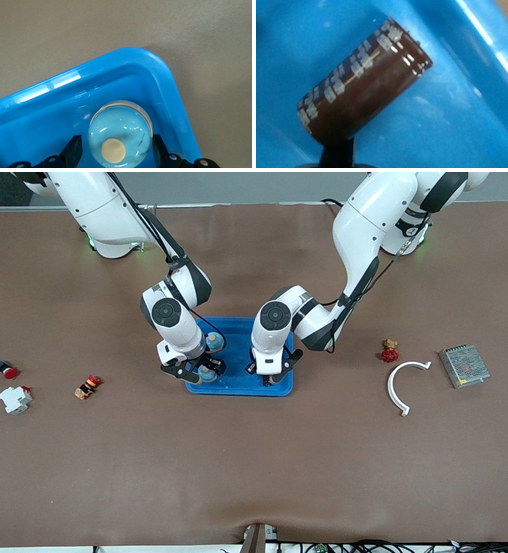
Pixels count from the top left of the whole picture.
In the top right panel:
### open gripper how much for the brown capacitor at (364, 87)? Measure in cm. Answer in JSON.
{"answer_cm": 2.6}

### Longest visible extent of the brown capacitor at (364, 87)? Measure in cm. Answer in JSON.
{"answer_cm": 6.0}

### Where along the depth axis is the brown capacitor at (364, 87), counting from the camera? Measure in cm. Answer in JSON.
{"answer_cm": 11.9}

